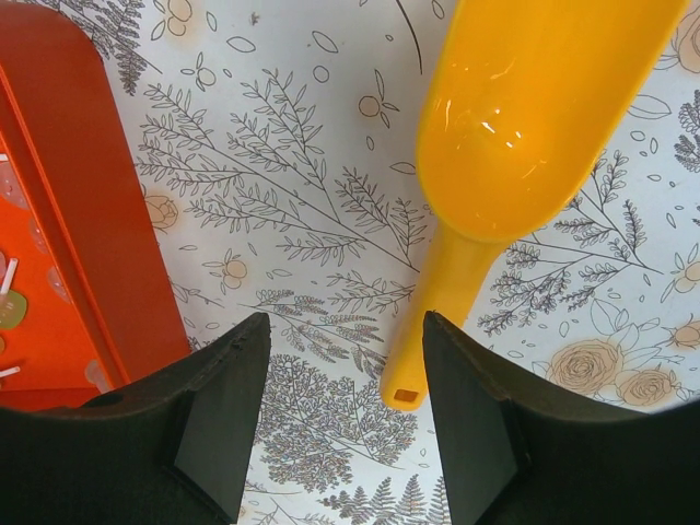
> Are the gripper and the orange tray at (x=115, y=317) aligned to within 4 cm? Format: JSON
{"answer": false}
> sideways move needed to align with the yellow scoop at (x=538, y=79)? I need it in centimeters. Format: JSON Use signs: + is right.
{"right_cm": 6.5}
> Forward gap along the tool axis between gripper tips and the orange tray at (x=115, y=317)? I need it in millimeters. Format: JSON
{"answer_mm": 10}
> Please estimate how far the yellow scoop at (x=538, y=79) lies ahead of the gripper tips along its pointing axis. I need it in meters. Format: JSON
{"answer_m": 0.060}
